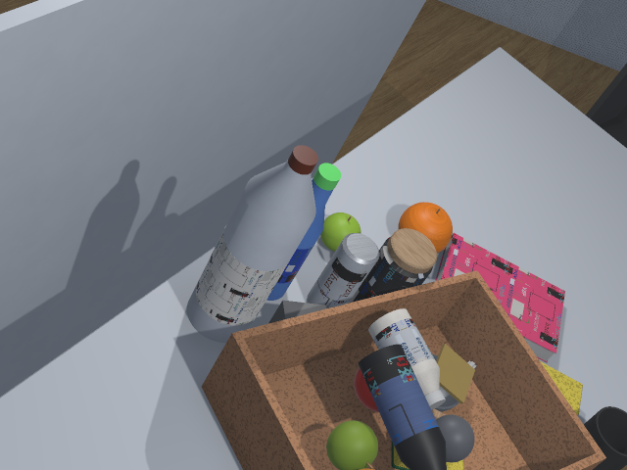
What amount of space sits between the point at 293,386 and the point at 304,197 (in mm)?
288

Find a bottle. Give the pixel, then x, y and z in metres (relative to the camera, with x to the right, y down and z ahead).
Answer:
(413, 350), at (0.123, 0.141, 1.230)

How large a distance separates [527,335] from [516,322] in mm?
25

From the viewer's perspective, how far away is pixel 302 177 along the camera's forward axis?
3.650 feet

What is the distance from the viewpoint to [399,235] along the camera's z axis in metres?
1.334

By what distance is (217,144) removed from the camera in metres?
1.703

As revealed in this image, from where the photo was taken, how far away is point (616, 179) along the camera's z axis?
1.884 meters

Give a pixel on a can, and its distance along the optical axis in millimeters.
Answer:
(345, 271), 1311 millimeters

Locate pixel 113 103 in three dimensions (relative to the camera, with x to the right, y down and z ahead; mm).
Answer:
(-256, -168, 1284)

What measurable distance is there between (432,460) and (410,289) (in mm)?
252

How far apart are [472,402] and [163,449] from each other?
0.454 meters

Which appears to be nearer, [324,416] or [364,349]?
[324,416]

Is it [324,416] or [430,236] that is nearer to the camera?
[324,416]

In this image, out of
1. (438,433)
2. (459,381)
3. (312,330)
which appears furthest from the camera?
(459,381)

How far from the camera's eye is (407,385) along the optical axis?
1.172 meters

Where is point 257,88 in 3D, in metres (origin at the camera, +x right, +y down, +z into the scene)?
(-0.093, -0.243, 1.663)

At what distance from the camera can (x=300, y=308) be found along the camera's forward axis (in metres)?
1.310

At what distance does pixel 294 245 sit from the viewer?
46.08 inches

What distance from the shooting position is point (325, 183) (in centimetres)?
122.3
